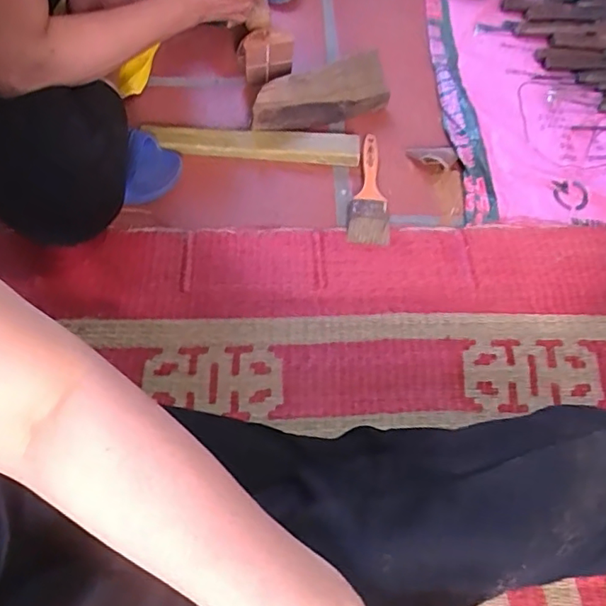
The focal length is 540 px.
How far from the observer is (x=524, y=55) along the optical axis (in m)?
0.81

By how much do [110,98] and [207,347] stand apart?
11.57 inches

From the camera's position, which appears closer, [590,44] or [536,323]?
[536,323]

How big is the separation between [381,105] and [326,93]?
0.298 feet

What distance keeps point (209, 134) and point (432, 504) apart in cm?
53.4

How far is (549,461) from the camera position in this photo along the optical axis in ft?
1.27

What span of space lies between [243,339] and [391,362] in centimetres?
16.0

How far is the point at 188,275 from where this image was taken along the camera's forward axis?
1.990 feet

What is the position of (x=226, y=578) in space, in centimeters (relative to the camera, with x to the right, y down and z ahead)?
(-3.7, 13.4, 26.3)

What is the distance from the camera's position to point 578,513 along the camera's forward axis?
0.38 meters

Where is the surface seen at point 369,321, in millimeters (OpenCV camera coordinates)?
(73, 20, 600)

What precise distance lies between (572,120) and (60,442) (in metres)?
0.74

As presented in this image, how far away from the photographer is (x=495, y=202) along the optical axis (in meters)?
0.67

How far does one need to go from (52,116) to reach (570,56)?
70.0 cm

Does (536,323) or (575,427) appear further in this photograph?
(536,323)

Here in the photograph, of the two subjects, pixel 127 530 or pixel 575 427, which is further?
pixel 575 427

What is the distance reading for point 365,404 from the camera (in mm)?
554

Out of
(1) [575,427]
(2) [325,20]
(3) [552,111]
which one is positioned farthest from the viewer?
(2) [325,20]

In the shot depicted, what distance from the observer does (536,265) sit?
62.6 cm

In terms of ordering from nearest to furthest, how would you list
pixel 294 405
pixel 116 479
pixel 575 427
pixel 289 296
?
pixel 116 479, pixel 575 427, pixel 294 405, pixel 289 296

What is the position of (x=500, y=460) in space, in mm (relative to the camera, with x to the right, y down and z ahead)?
(139, 111, 381)

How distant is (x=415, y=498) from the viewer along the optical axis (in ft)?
1.11

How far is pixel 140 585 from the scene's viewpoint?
321 mm
